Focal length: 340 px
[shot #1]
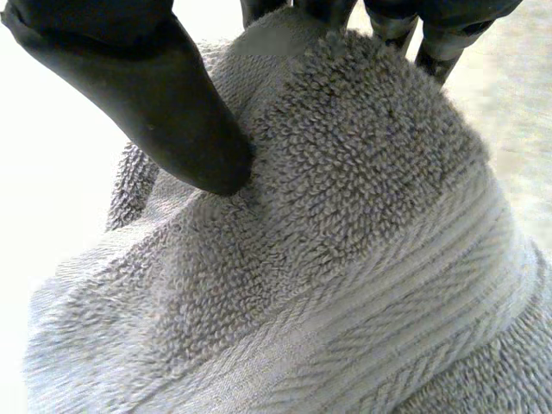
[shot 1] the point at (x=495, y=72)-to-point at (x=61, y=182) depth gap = 0.090 meters
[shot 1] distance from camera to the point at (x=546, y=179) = 0.456 meters
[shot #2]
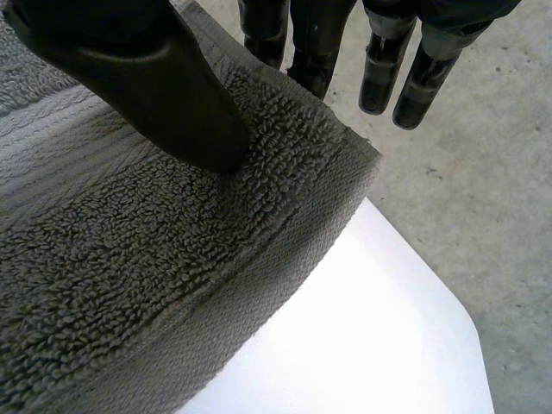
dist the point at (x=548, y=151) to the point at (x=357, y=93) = 0.284 meters
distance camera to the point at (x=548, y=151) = 0.473 meters
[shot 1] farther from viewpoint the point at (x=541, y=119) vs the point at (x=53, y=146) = The point at (x=53, y=146)
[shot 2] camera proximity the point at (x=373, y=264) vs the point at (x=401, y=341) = The point at (x=401, y=341)
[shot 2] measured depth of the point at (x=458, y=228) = 0.547 meters
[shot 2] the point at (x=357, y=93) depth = 0.556 meters
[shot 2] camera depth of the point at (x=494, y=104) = 0.484 meters
